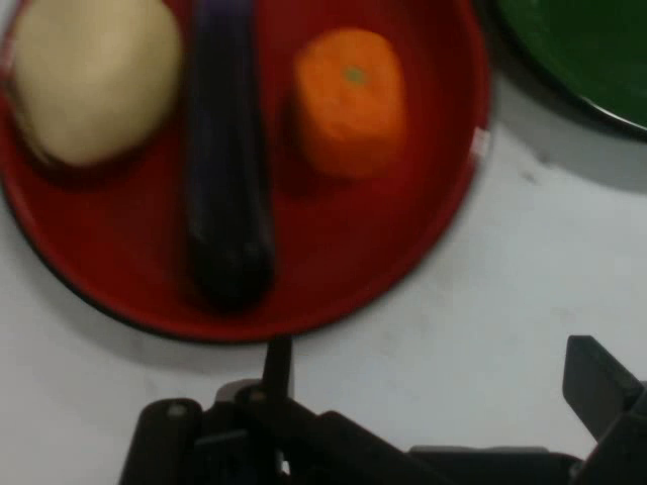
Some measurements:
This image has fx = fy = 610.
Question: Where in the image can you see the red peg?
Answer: There isn't a red peg in this view.

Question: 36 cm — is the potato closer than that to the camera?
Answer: Yes

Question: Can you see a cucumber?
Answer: No

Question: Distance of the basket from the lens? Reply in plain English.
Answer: No basket in view, so I can't say.

